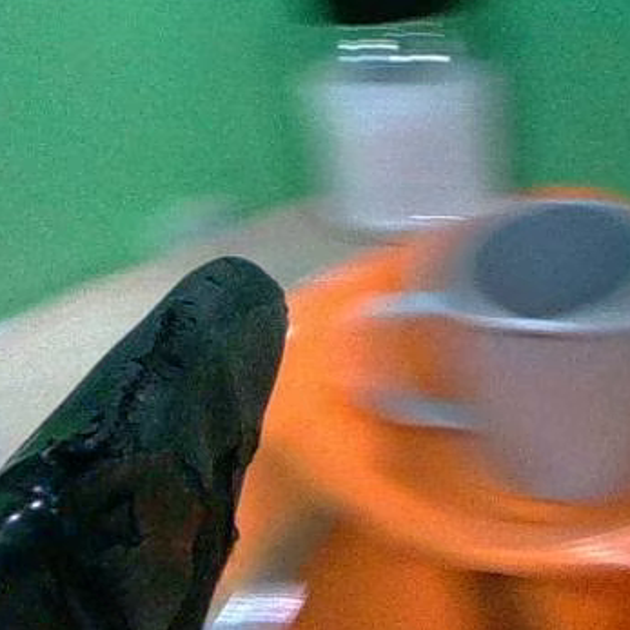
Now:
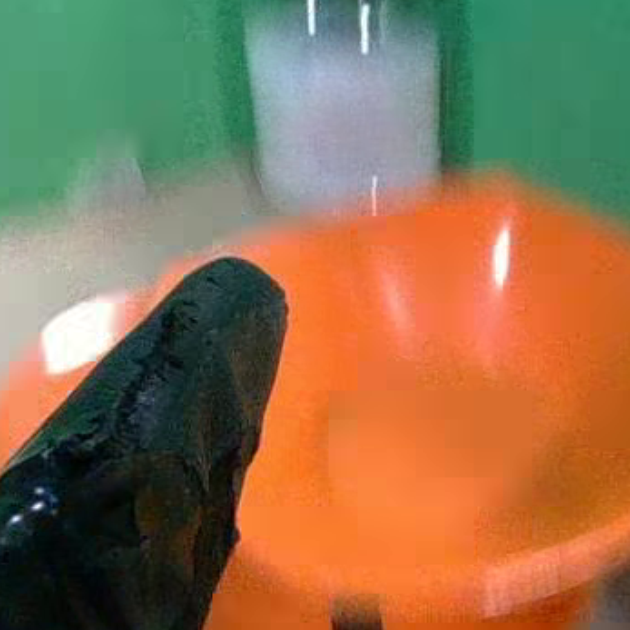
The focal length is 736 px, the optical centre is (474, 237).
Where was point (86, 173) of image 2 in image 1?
[170, 227]
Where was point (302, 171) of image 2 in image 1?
[372, 205]
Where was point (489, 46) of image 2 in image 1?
[536, 71]
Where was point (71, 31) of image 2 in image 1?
[152, 96]
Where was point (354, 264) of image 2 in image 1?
hidden
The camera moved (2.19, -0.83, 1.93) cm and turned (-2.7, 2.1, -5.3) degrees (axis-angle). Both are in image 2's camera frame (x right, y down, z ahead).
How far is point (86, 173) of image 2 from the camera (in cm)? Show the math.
Same point in image 1: (170, 227)
Lens distortion: small
With the camera's turn undone = (170, 227) rotated by (2.7, -2.1, 5.3) degrees = (141, 162)
Disparity in x = 141 - 86 = 55 px
Pixels from centre = 141 - 474 = -333 px
Depth = (focal length * move right - pixels from centre * move ahead) / disparity = (736 * 2.19 - (-333) * 1.93) / 55 = (1611.84 - (-642.69)) / 55 = 2254.53 / 55 = 41.0 cm
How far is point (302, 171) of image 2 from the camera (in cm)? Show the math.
Same point in image 1: (372, 205)
Lens distortion: small
With the camera's turn undone = (372, 205) rotated by (2.7, -2.1, 5.3) degrees = (349, 159)
Disparity in x = 349 - 302 = 47 px
Pixels from centre = 349 - 474 = -125 px
Depth = (focal length * move right - pixels from centre * move ahead) / disparity = (736 * 2.19 - (-125) * 1.93) / 47 = (1611.84 - (-241.25)) / 47 = 1853.09 / 47 = 39.4 cm
